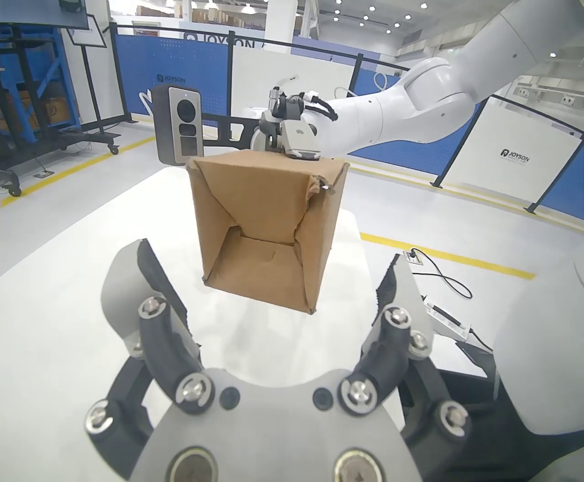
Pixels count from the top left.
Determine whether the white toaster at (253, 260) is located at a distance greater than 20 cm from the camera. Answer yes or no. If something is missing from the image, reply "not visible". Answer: not visible
